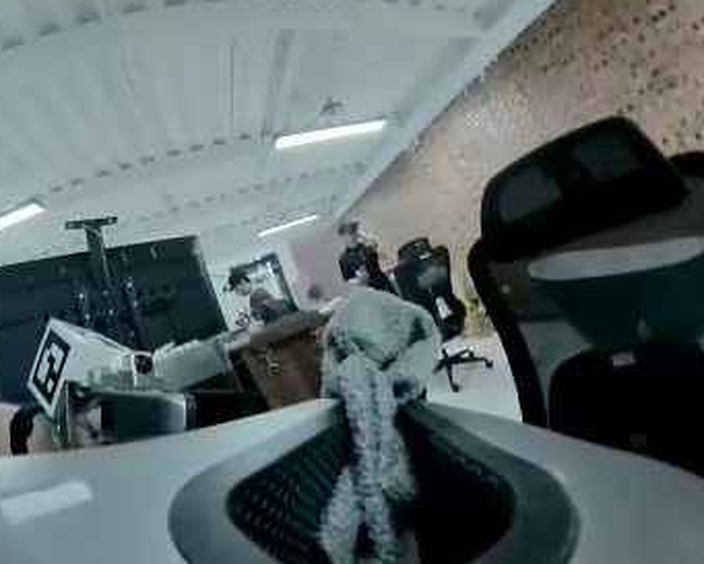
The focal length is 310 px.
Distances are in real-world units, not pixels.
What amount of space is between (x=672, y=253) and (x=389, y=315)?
53.4cm

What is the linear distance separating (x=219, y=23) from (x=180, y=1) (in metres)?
0.28

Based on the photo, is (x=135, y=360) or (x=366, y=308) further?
(x=135, y=360)

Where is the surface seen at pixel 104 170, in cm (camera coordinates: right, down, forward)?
(-245.1, -101.2, 254.7)

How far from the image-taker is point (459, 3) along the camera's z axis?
192.1cm

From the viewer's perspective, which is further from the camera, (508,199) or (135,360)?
(508,199)

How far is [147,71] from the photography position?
66.93 inches

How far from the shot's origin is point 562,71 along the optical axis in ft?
5.75

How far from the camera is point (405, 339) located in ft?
0.35

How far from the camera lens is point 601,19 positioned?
130.9 centimetres

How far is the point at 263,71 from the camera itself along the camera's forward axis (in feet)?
7.06

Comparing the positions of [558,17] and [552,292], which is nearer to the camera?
[552,292]

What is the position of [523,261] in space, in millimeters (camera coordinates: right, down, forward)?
(332, -35, 553)

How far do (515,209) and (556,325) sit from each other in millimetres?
235

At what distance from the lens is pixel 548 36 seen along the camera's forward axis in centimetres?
170.9

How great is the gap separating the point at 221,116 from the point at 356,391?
311.1cm

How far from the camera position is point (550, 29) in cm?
167.2
